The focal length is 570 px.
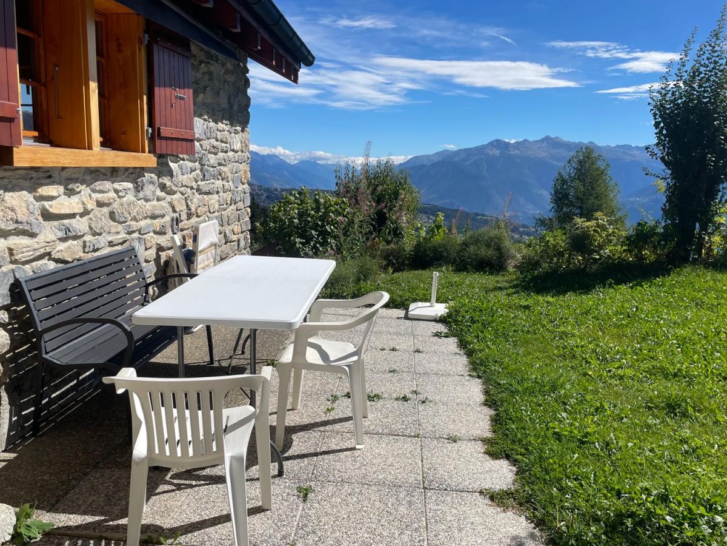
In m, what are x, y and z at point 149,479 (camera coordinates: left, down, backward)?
(1.05, 1.01, -2.80)

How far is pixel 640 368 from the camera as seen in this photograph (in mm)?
4629

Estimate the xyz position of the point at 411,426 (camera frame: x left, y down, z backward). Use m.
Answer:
(-0.30, 0.95, -3.56)

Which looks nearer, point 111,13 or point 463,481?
point 463,481

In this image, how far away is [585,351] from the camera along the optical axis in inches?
198

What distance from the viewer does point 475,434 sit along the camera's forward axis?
3.46 m

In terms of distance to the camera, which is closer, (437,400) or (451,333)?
(437,400)

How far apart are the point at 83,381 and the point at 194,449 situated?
6.57 ft

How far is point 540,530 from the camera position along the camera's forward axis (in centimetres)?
251

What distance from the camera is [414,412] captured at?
3.78 m

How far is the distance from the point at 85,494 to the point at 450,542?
65.8 inches

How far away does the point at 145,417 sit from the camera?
2.08 metres

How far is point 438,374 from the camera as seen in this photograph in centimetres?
456

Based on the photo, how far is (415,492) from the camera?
109 inches

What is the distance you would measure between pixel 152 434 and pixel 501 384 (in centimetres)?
276

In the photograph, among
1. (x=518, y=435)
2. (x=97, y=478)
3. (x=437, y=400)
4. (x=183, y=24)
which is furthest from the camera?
(x=183, y=24)

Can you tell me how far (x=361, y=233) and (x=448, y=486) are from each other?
705 centimetres

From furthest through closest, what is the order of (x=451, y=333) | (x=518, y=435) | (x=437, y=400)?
(x=451, y=333) > (x=437, y=400) > (x=518, y=435)

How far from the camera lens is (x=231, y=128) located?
266 inches

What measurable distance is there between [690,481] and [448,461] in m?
1.18

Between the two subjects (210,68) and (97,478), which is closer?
(97,478)

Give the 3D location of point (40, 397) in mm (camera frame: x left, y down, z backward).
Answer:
(1801, 695, -3181)

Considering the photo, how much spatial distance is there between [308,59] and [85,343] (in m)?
5.54
